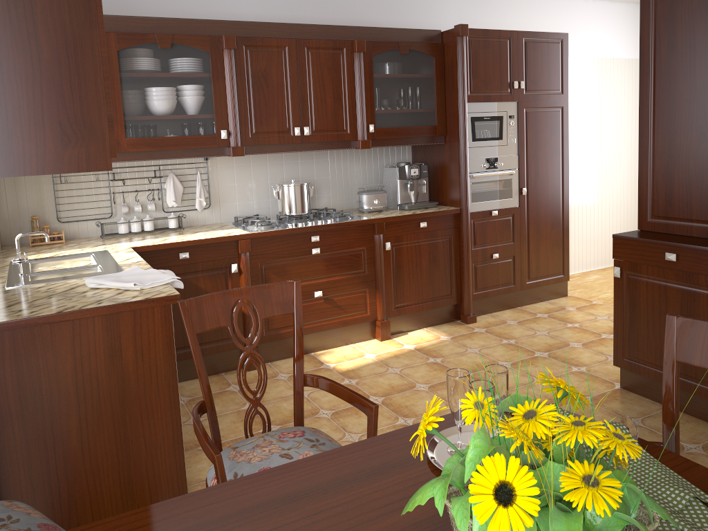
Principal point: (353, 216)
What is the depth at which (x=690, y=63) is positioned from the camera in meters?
2.72

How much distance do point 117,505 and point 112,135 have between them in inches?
50.0

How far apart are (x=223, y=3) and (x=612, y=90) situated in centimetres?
367

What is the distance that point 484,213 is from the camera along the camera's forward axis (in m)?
4.35

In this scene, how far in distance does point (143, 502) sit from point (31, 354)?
671 mm

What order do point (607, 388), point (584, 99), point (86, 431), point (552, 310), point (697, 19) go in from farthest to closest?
point (584, 99)
point (552, 310)
point (607, 388)
point (697, 19)
point (86, 431)

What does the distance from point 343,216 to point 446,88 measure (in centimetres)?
116

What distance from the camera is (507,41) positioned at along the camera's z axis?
4304mm

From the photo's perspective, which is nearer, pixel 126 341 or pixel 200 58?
pixel 126 341

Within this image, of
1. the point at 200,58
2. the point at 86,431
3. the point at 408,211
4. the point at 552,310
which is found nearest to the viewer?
the point at 86,431

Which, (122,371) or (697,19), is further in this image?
(697,19)

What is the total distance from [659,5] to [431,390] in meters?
2.17

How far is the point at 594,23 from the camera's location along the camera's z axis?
548 cm

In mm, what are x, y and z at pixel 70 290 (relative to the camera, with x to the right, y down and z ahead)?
(-1061, 274, 2284)

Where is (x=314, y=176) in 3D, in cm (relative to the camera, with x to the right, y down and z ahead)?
(-28, -28, 434)

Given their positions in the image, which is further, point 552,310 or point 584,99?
point 584,99

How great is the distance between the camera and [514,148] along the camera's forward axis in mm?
4433

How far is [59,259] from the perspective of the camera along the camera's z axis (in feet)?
9.72

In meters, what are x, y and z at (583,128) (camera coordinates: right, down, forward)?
(2.08, -0.80, 5.53)

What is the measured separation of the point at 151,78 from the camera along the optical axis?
3342 mm

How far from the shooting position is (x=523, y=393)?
10.1 ft

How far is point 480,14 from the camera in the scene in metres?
4.89

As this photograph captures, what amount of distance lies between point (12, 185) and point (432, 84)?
8.81 ft
